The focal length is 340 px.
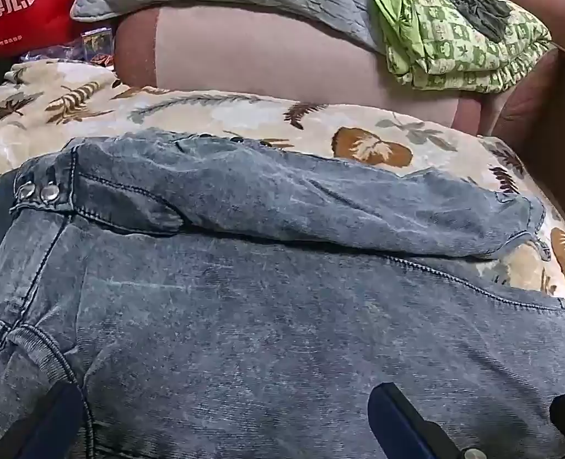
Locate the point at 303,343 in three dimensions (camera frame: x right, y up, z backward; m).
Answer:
(0.013, -0.065, -0.187)

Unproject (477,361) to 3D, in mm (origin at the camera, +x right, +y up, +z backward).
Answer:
(145, -85, -202)

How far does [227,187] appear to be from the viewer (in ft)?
0.783

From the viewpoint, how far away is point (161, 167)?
0.234 m

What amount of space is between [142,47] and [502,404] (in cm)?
72.9

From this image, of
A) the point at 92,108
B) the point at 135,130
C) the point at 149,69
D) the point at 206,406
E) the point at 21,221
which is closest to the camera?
the point at 206,406

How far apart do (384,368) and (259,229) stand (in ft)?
0.416

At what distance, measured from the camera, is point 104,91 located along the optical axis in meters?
0.513

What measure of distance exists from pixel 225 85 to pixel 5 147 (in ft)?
1.348

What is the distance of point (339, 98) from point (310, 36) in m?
0.134

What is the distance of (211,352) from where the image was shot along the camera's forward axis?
0.548 ft

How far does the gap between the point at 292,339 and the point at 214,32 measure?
1.908 feet

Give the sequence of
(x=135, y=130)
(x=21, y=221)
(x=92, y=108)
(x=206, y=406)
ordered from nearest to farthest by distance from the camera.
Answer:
(x=206, y=406), (x=21, y=221), (x=135, y=130), (x=92, y=108)

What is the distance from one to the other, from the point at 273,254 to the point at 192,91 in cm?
42.7

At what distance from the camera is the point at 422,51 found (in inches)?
20.63

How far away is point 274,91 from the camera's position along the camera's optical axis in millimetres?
610

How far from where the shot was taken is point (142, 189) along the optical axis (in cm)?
22.8

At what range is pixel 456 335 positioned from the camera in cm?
21.6

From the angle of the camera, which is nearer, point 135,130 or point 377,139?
point 135,130

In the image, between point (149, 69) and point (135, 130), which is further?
point (149, 69)

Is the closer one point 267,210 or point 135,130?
point 267,210

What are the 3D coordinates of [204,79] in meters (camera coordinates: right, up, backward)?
(-0.134, 0.290, -0.586)

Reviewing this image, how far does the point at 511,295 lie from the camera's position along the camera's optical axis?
0.870 feet
